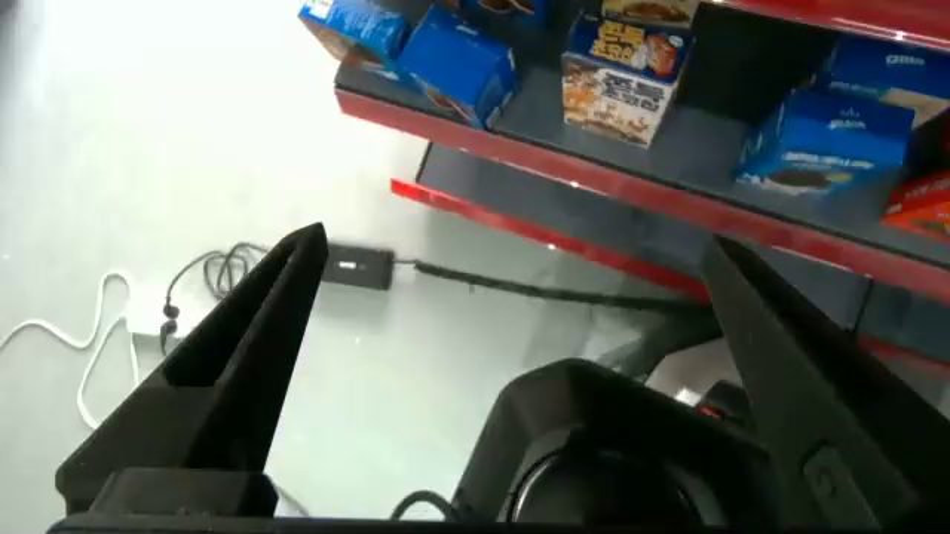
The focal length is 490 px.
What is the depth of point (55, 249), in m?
1.442
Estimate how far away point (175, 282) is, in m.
1.364
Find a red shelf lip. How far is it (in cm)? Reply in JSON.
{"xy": [895, 269], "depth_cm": 52.8}
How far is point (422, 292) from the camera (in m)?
1.221
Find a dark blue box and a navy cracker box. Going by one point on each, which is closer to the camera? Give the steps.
Dark blue box: pixel (456, 61), depth ≈ 52.7 cm
Navy cracker box: pixel (829, 141), depth ≈ 41.7 cm
Comparison: 41.7 < 52.7
Closer to the camera: navy cracker box
